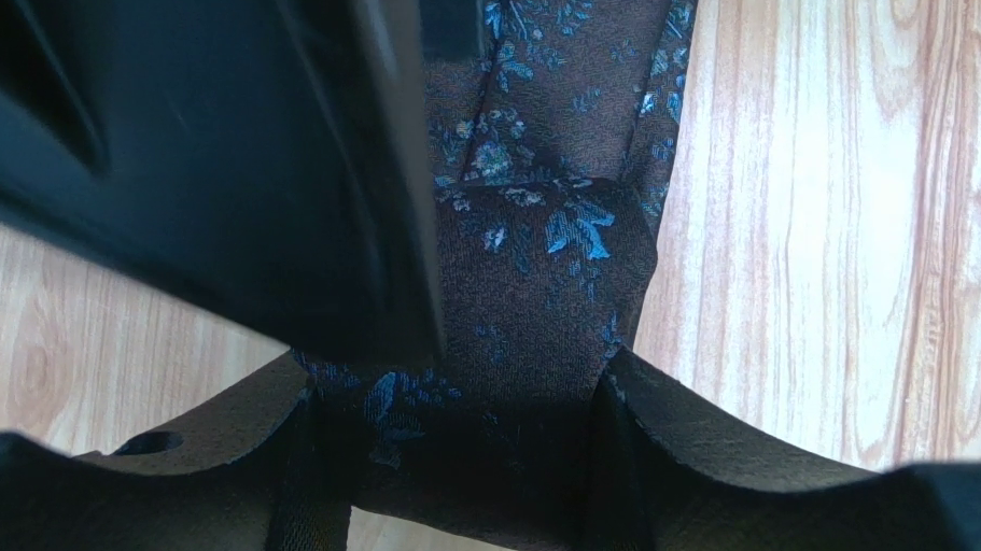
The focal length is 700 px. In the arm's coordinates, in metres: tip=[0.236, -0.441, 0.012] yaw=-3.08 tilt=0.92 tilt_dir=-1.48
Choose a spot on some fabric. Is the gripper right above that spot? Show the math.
Fabric: pixel (456, 437)
Going straight down, the gripper lands at: (464, 314)
Error right in the picture ≈ 0.001 m
Error up in the picture ≈ -0.015 m
Picture right, in the arm's axes = (cos(yaw), sin(yaw)) = (cos(-3.08), sin(-3.08)) = (-0.998, -0.062)
Picture up, in the arm's axes = (-sin(yaw), cos(yaw)) = (0.062, -0.998)
Move = error right × picture right + error up × picture up = 0.001 × (-0.998, -0.062) + (-0.015) × (0.062, -0.998) = (-0.002, 0.015) m
Goal = tip + move = (0.236, -0.441) + (-0.002, 0.015) = (0.234, -0.426) m
Distance to move = √((-0.002)² + 0.015²) = 0.015 m
Lined up (within 0.02 m)? 0.015 < 0.02, so yes
